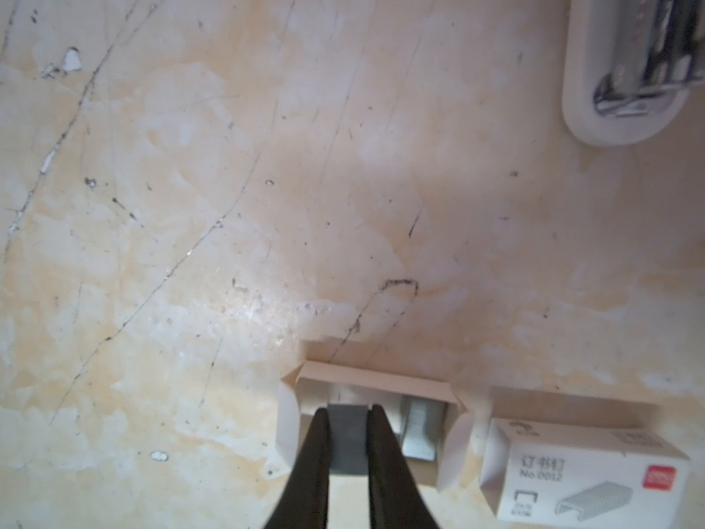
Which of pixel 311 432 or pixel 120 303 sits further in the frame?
pixel 120 303

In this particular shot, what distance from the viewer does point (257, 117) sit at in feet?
0.303

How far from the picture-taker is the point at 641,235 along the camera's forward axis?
0.307ft

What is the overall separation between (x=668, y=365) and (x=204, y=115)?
17.3 cm

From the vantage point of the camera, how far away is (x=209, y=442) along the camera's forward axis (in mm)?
123

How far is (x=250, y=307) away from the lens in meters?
0.108

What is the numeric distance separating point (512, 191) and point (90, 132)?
140 millimetres

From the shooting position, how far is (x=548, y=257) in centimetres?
9.7

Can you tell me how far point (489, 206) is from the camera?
0.094 metres

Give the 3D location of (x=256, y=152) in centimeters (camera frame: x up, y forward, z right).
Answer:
(3.4, 9.5, -3.1)

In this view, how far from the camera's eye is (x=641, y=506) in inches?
3.89

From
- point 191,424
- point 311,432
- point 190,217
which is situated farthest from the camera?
point 191,424

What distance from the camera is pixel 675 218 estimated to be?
0.092 m

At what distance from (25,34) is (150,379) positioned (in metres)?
0.118

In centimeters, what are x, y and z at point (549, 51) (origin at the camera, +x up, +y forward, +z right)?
(5.6, 8.4, 5.5)

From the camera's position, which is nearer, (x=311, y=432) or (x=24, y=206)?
(x=311, y=432)
